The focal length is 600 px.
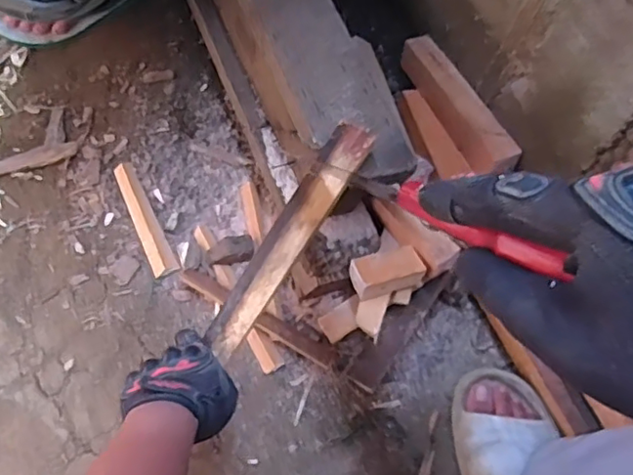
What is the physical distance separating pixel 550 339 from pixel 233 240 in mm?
622

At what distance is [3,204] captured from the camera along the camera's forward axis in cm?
87.1

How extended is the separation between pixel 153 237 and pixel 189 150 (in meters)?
0.150

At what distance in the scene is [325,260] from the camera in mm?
743

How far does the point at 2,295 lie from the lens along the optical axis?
2.717 feet

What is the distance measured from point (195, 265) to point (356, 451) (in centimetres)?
31.9

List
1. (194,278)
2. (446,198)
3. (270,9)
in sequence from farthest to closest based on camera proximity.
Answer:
(194,278) → (270,9) → (446,198)

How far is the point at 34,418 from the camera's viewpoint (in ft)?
2.531

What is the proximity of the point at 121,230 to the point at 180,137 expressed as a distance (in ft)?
0.545

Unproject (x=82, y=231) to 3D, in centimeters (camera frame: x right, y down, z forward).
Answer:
(-33.5, -0.9, 85.5)

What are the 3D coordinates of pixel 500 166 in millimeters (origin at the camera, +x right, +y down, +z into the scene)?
(233, -90, 774)

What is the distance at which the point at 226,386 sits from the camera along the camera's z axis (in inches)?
22.43

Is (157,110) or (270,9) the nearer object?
(270,9)

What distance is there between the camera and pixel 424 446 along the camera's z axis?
0.760 m

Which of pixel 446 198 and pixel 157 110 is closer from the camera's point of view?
pixel 446 198

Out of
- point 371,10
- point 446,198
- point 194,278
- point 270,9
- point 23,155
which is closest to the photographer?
point 446,198

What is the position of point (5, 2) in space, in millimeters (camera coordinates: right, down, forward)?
(-282, -213, 539)

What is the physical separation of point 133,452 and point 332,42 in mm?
516

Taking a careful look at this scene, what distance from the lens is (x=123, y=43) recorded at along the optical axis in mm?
942

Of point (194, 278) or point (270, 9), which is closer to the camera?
point (270, 9)

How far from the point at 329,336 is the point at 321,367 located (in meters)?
0.042

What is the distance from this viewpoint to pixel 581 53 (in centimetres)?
59.8

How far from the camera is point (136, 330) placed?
0.810 metres
